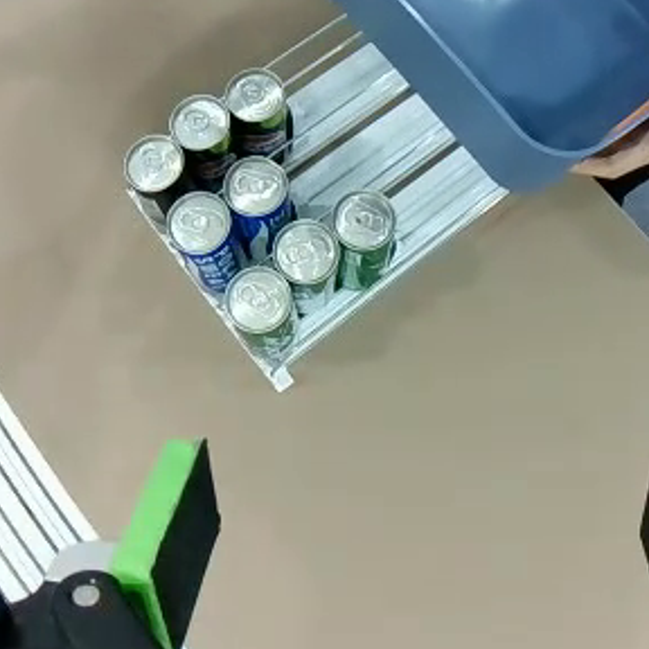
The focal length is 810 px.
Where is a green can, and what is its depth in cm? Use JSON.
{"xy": [255, 298], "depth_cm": 60.7}
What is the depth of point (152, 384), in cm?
71.8
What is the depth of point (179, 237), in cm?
61.7
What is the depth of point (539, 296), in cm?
77.3
